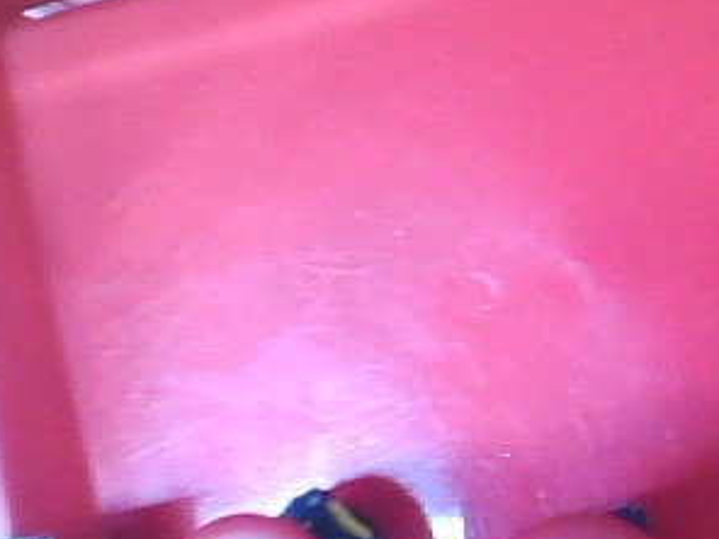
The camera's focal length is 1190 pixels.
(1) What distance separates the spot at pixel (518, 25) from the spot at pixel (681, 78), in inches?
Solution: 1.8
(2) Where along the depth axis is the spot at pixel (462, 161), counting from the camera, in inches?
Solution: 12.7
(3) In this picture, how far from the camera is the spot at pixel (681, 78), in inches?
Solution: 12.4
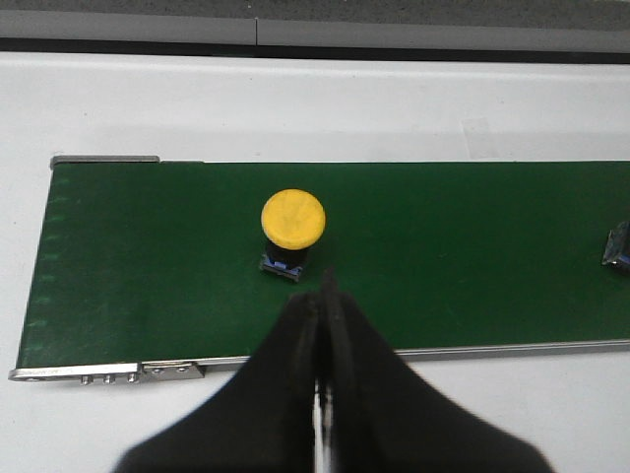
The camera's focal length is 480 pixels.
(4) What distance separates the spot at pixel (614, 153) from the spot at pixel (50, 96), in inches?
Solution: 22.2
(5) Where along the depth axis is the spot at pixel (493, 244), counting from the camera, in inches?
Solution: 14.7
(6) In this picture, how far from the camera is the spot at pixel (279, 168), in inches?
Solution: 15.0
